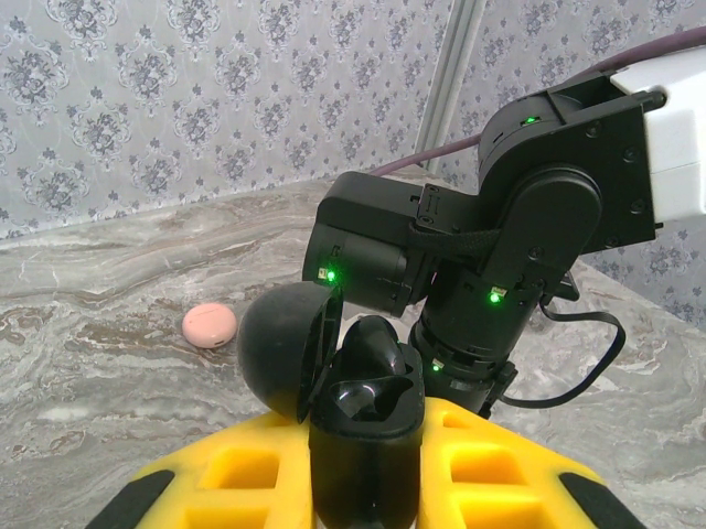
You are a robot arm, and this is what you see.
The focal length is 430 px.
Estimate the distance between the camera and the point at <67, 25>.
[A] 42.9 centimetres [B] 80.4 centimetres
A
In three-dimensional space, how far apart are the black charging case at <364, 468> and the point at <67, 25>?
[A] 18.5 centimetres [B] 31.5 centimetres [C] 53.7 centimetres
C
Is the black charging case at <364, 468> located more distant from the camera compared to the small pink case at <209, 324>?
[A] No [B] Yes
A
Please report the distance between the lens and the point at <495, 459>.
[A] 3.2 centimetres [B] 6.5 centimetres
B
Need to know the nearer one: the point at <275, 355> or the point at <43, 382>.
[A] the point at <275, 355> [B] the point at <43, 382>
A
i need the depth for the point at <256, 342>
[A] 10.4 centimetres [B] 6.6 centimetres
B
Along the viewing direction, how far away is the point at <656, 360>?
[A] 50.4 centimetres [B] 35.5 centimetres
A
